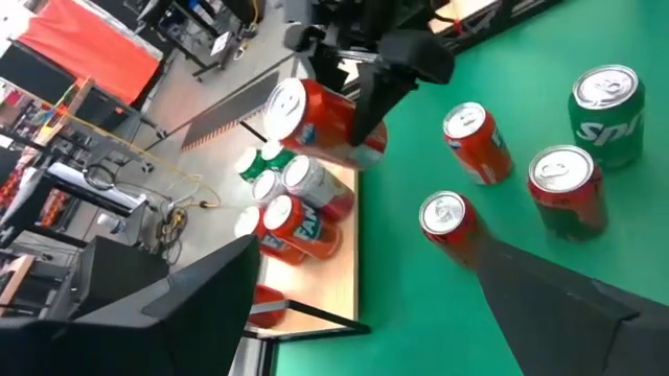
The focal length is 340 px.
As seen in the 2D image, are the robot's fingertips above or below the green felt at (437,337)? above
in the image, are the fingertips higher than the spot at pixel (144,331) yes
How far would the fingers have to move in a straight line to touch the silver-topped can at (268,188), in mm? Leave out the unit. 446
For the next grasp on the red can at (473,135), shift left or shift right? right
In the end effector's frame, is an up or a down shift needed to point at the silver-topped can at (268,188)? down
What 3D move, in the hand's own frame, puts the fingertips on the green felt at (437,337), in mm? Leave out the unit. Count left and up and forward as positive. -120, -276, 253
